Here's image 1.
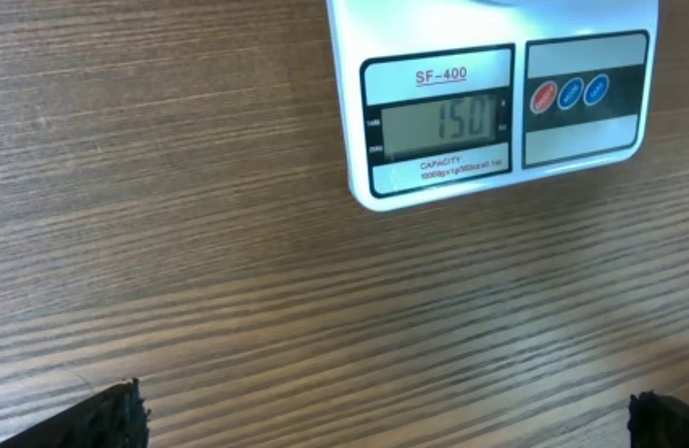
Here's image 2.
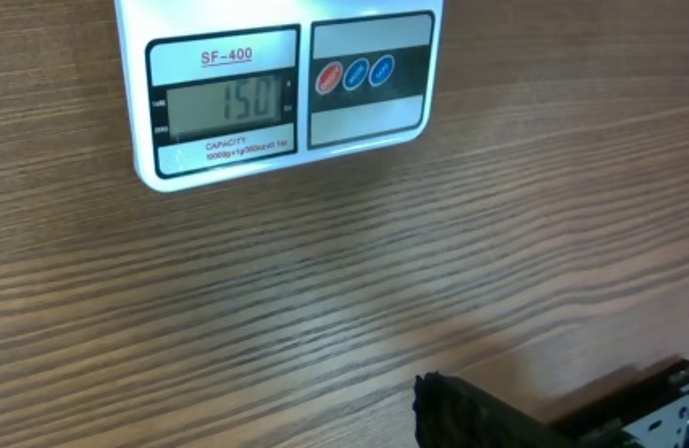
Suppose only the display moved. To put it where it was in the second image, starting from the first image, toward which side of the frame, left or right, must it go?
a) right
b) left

b

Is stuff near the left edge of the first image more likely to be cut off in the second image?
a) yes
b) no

a

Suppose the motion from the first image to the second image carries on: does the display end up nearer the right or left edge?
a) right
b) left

b

